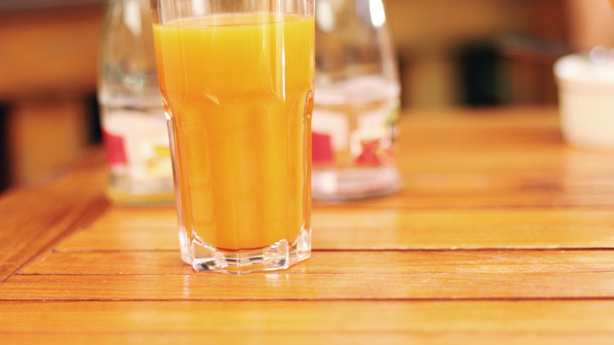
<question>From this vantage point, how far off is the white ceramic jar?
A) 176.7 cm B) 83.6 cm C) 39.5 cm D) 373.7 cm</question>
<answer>B</answer>
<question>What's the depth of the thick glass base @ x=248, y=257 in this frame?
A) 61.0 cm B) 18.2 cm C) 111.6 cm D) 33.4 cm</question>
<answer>A</answer>
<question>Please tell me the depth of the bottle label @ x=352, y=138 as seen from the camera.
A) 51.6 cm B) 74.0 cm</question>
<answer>B</answer>
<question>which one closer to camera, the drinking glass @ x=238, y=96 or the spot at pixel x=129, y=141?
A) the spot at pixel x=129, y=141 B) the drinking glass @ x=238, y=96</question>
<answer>B</answer>
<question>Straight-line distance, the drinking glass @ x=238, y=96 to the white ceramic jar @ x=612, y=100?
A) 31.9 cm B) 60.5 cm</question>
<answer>A</answer>
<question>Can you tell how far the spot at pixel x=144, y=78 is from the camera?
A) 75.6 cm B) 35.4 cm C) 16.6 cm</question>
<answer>A</answer>
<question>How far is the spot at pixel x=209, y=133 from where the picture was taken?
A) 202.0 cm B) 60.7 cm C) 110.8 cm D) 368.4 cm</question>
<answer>B</answer>
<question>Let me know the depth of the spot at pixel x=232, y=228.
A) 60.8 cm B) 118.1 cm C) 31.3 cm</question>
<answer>A</answer>
